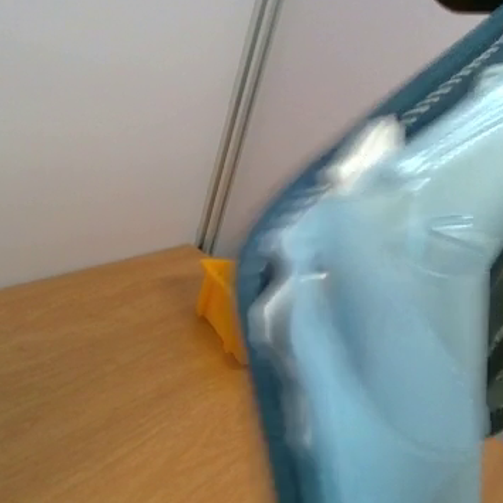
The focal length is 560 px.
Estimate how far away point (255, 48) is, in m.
0.860
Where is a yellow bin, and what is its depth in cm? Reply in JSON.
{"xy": [216, 306], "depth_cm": 78.8}
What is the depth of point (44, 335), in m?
0.670
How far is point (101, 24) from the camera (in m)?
0.648
